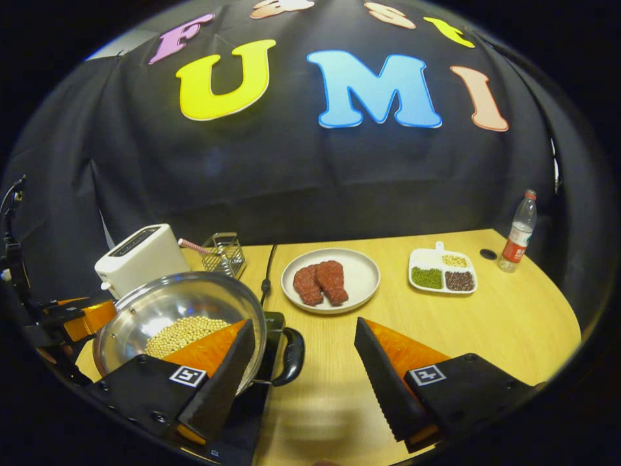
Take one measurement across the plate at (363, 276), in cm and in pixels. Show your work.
True span: about 20.8 cm
Edge pixels: (281, 281), (379, 281)
Span in pixels = 379 - 281 = 98 px
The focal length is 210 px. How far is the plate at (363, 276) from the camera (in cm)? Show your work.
Distance from the camera = focal length * true span / span in pixels = 210 * 20.8 / 98 = 44.6 cm
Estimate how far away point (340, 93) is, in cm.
42.2
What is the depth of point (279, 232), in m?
0.648
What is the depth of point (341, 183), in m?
0.554
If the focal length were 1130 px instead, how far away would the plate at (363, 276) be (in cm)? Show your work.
Distance from the camera = focal length * true span / span in pixels = 1130 * 20.8 / 98 = 239.8 cm
